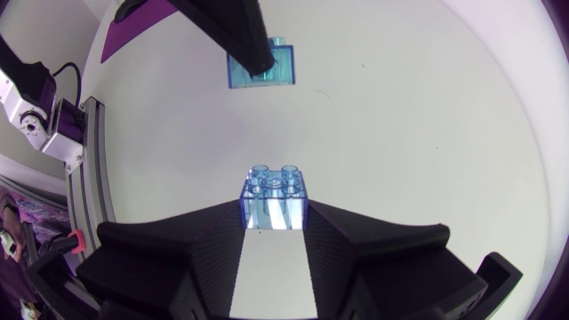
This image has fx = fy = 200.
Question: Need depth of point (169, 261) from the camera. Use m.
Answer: Maybe 0.037 metres.

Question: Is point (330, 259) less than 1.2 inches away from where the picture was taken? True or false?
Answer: False.

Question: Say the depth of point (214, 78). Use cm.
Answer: Roughly 24.5 centimetres.

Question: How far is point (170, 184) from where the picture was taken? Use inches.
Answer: 8.1 inches, roughly.

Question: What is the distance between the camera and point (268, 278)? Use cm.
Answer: 17.0 centimetres, roughly.

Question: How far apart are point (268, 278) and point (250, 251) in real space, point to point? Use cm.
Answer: My estimate is 3.4 centimetres.

